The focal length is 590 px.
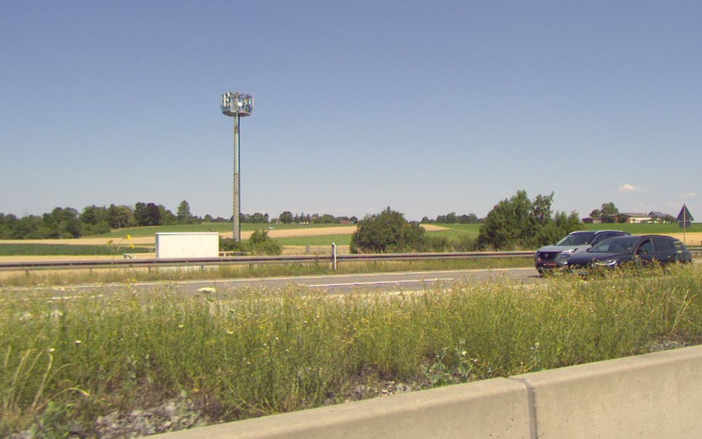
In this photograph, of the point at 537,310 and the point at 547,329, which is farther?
the point at 537,310

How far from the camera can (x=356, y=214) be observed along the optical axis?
7828 cm

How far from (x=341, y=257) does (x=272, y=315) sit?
22.3 m

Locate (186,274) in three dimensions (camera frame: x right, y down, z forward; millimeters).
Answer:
(-6070, 1938, 21801)

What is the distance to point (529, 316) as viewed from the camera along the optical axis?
3.82 metres

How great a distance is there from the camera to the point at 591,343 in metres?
3.94

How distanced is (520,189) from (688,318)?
59.3m

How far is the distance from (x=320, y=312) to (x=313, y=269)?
20849 millimetres

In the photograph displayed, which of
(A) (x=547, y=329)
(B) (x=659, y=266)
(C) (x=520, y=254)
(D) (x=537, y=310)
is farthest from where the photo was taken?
(C) (x=520, y=254)

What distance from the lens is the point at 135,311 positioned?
3490mm

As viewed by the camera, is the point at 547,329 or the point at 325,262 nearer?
the point at 547,329

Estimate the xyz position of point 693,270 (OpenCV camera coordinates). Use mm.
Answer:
(3494, 501, 6098)

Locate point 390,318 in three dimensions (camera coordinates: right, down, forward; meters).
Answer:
(0.24, 0.59, 3.72)

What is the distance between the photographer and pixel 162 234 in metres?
24.1

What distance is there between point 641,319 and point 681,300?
42.4 inches

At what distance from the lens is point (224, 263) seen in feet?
75.5

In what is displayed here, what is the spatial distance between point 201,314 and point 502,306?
200cm

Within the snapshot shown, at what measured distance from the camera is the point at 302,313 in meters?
3.96

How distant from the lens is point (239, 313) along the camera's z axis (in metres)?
3.87

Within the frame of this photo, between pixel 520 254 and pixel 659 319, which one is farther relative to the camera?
pixel 520 254

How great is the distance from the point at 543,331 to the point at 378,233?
232 feet

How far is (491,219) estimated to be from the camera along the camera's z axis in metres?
61.0

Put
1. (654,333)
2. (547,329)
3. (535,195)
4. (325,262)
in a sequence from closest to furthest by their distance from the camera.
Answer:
1. (547,329)
2. (654,333)
3. (325,262)
4. (535,195)
